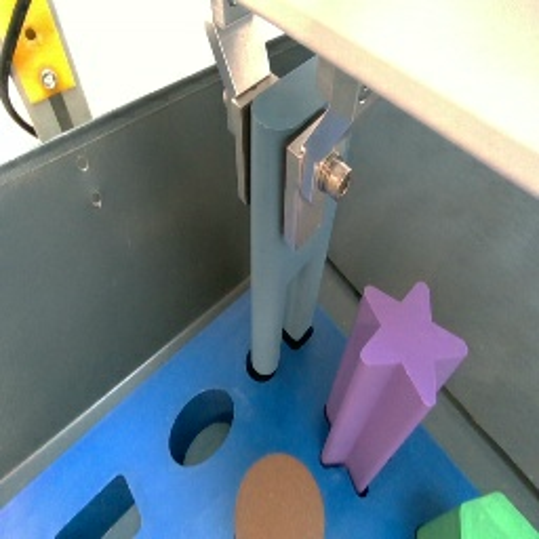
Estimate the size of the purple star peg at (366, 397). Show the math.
Physical size ≈ 10.1 cm
Edge pixels: (325, 461), (428, 303)
Size in the image = √((428 − 325)² + (461 − 303)²) = 189 px
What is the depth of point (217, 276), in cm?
30.7
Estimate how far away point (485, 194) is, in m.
0.262
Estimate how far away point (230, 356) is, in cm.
23.6
